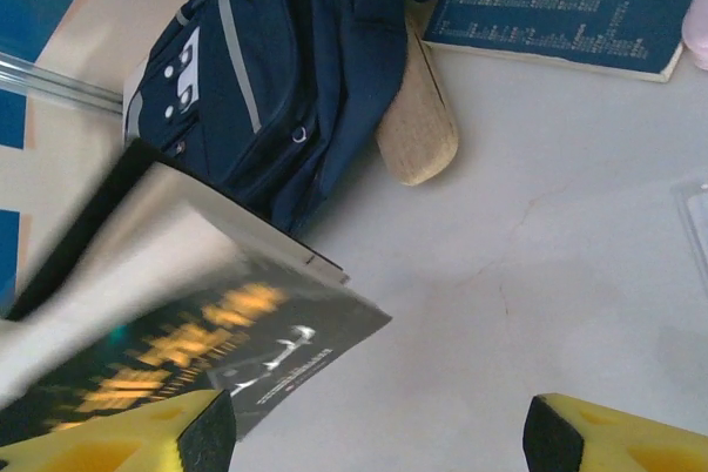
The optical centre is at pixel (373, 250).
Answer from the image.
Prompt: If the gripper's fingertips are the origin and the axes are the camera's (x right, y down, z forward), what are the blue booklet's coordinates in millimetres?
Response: (119, -195, 211)

